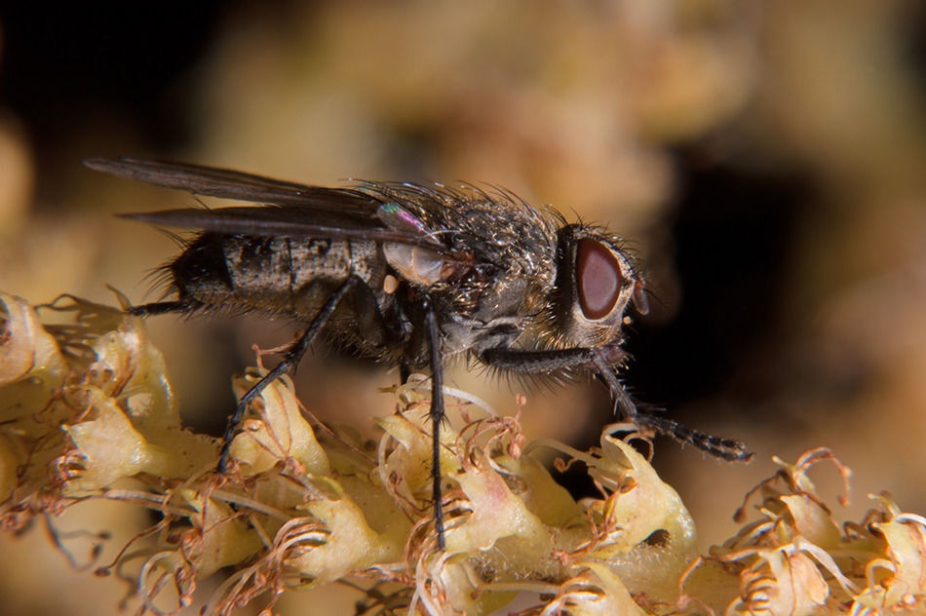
What's the end-to-end length of the fly?
Answer:
0.011 m
What is the depth value of the fly?
Answer:
0.020 m
